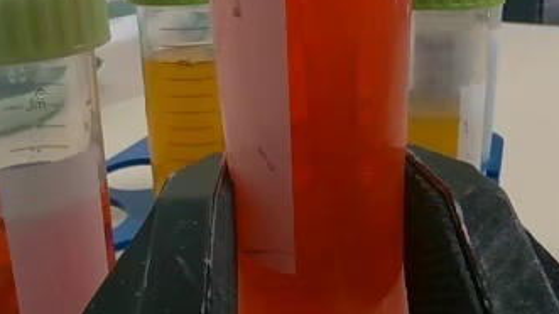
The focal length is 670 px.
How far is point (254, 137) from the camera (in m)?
0.09
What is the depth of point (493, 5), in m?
0.15
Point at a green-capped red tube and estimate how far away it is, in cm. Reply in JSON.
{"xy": [313, 80], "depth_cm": 8.0}
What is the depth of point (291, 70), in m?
0.08
